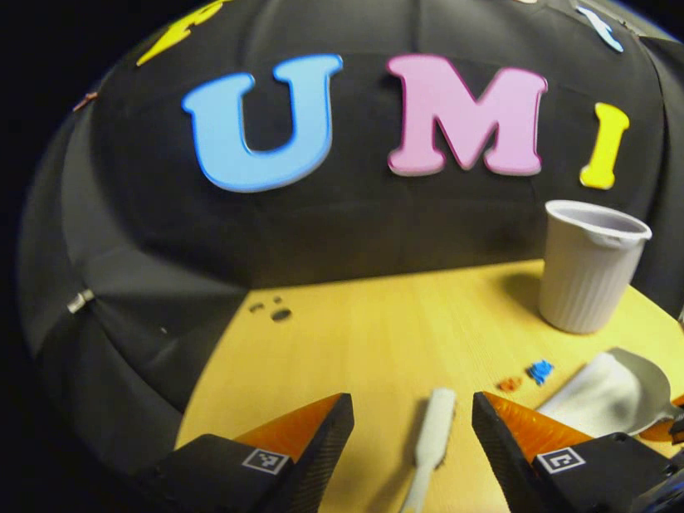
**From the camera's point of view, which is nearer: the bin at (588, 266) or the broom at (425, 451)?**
The broom

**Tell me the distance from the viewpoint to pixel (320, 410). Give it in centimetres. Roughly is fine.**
12 centimetres

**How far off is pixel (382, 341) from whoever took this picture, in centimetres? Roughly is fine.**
49 centimetres

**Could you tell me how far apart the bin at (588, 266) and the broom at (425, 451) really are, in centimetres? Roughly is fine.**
40 centimetres

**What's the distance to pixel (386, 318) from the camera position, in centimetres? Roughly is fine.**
54 centimetres

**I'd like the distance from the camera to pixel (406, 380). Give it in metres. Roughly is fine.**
0.39 metres

